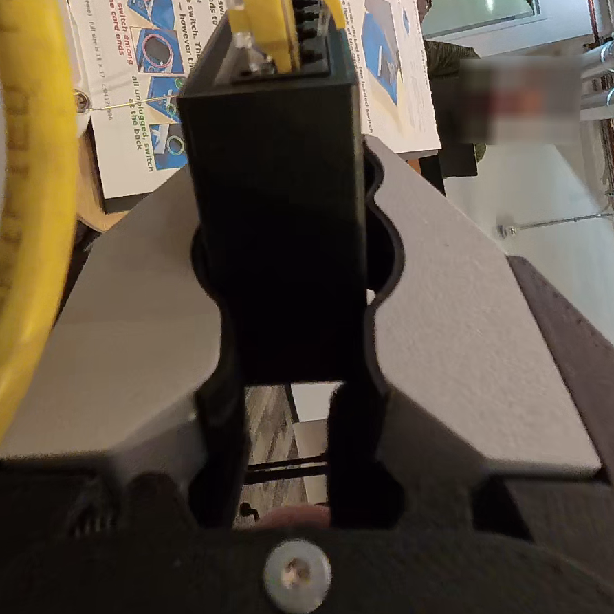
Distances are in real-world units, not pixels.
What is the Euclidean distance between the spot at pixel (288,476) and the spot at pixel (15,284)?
Roughly 174.5 cm.
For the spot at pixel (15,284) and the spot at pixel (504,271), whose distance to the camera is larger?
It would be the spot at pixel (504,271).
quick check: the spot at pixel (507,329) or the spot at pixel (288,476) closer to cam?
Going with the spot at pixel (507,329).
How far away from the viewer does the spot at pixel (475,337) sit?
The depth is 8.1 cm.
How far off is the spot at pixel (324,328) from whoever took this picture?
That's 9.6 cm.
